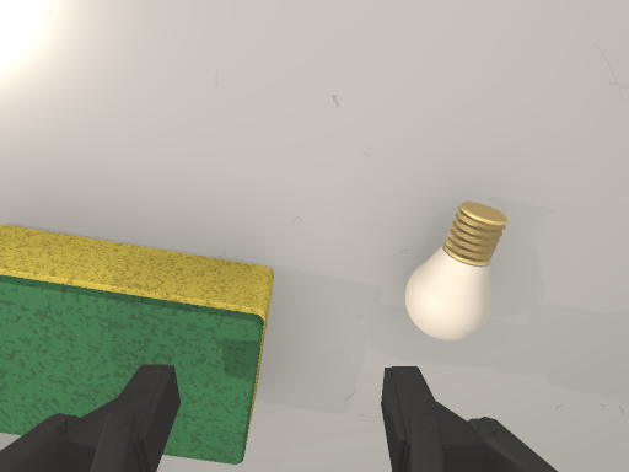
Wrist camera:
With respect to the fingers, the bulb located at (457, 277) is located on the right.
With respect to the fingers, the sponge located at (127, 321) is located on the left.
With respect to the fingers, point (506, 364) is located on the right.
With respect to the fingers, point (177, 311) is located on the left.
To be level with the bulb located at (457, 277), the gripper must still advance 3 cm.
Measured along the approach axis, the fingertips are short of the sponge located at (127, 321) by 2 cm.
